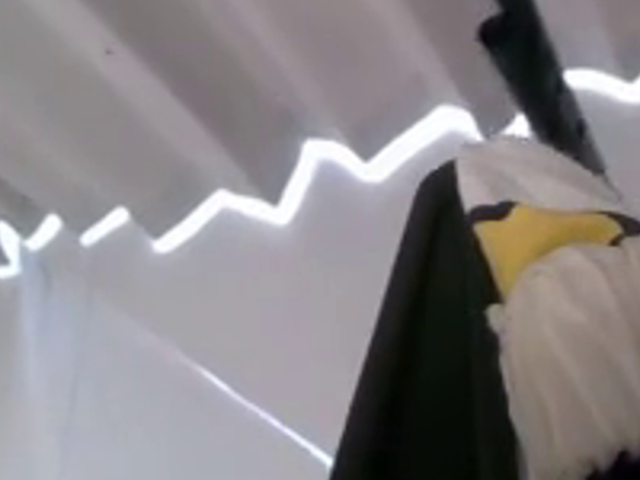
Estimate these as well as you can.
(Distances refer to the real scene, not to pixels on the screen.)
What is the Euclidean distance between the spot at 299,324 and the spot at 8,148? 61 cm.
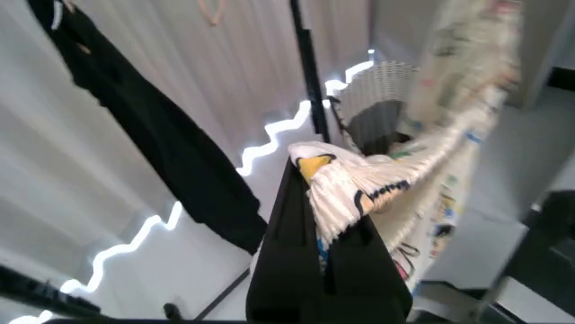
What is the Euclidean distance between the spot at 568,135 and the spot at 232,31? 139 cm.
